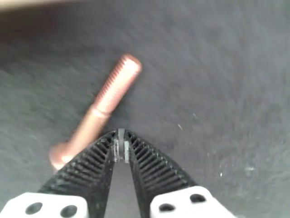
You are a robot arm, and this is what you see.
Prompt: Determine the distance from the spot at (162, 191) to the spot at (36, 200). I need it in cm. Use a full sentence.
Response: The real-world distance between the spot at (162, 191) and the spot at (36, 200) is approximately 4.5 centimeters.

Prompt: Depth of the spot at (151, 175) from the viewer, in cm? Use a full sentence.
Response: From the lens, the spot at (151, 175) is about 8.7 centimeters away.

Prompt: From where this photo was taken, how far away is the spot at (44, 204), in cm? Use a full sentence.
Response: The depth of the spot at (44, 204) is 6.8 centimeters.

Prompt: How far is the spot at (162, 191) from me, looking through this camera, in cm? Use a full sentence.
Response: From where the picture was taken, the spot at (162, 191) is about 8.0 centimeters away.

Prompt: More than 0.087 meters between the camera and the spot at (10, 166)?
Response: yep

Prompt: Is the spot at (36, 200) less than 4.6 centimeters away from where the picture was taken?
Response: nope

